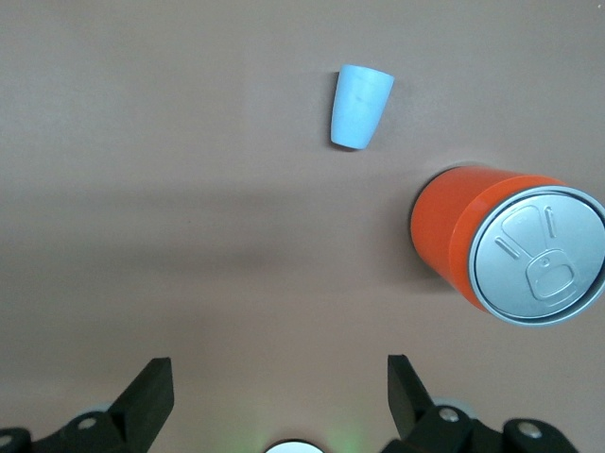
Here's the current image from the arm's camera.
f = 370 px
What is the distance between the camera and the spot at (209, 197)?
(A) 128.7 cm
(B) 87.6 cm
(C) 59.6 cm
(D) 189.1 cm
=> C
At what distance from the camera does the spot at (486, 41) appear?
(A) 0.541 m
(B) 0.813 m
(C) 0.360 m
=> A
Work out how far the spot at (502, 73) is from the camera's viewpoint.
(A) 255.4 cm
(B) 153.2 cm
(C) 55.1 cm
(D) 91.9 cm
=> C
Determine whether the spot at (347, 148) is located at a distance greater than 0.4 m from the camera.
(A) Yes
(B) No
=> A
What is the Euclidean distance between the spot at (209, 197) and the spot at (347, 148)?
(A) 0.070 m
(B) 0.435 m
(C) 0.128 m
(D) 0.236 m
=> D
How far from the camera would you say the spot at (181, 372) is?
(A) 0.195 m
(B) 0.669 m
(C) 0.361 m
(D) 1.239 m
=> B
